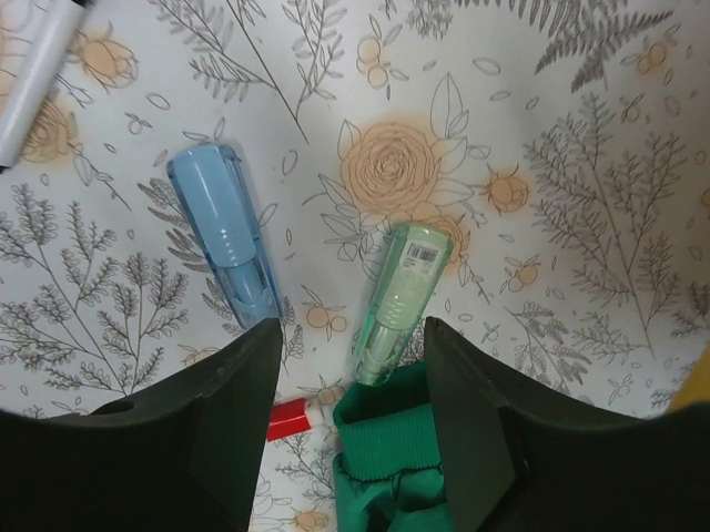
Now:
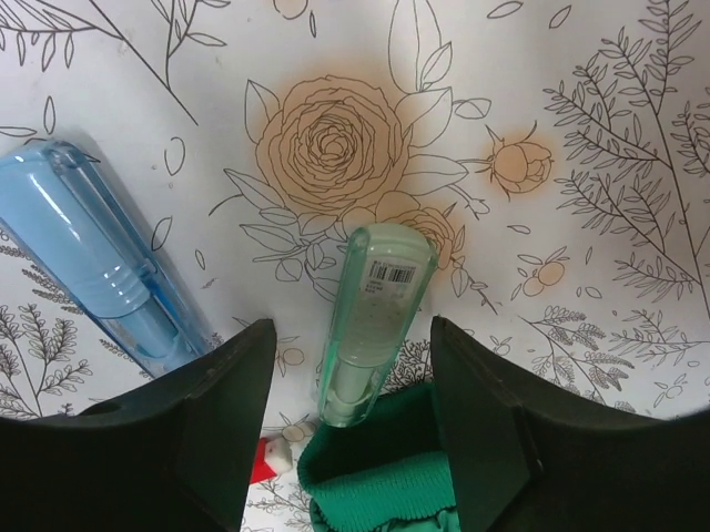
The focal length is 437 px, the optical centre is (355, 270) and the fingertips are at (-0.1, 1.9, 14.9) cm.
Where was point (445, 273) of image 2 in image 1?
[454, 266]
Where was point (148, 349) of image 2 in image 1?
[241, 297]
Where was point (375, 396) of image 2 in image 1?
[396, 362]
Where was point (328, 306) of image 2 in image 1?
[370, 283]
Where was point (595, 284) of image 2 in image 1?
[559, 287]
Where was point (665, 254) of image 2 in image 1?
[606, 268]
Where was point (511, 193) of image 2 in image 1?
[501, 211]
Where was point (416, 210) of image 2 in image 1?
[438, 216]
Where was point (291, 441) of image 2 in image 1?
[323, 404]
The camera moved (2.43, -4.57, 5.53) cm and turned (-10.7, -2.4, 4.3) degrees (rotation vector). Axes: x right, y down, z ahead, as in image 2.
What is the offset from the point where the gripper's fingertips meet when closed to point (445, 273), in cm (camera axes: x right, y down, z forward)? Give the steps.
In image 1: (454, 266)
Lens distortion: small
With the camera's turn undone = (454, 266) rotated by (10.7, 2.4, -4.3) degrees = (472, 174)
Shift in y = 174 − 273 = -99 px
Pixels from centre = 174 − 270 = -96 px
Depth = (focal length × move down − pixels from centre × move ahead) ÷ shift = (437 × (-4.57) − (-96) × 5.53) ÷ (-99) = (-1997.09 − (-530.88)) ÷ (-99) = -1466.21 ÷ (-99) = 14.8 cm
Right of the camera = (x − centre x) × depth ÷ focal length = (445 − 355) × 14.8 ÷ 437 = 3.0 cm
Down from the camera = (y − centre y) × depth ÷ focal length = (273 − 270) × 14.8 ÷ 437 = 0.1 cm
From the fingertips = (right, down, depth) − fingertips = (3.0, 0.1, 14.8) − (-0.1, 1.9, 14.9) = (3.1, -1.8, -0.1) cm
If I closed now, would that point be between the fingertips? maybe
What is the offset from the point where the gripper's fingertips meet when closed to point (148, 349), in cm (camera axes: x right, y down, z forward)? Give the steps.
In image 1: (241, 297)
Lens distortion: small
With the camera's turn undone = (241, 297) rotated by (10.7, 2.4, -4.3) degrees = (259, 223)
Shift in y = 223 − 349 = -126 px
Pixels from centre = 223 − 270 = -47 px
Depth = (focal length × move down − pixels from centre × move ahead) ÷ shift = (437 × (-4.57) − (-47) × 5.53) ÷ (-126) = (-1997.09 − (-259.91)) ÷ (-126) = -1737.18 ÷ (-126) = 13.8 cm
Right of the camera = (x − centre x) × depth ÷ focal length = (148 − 355) × 13.8 ÷ 437 = -6.5 cm
Down from the camera = (y − centre y) × depth ÷ focal length = (349 − 270) × 13.8 ÷ 437 = 2.5 cm
From the fingertips = (right, down, depth) − fingertips = (-6.5, 2.5, 13.8) − (-0.1, 1.9, 14.9) = (-6.4, 0.6, -1.1) cm
If I closed now, would that point be between the fingertips? no
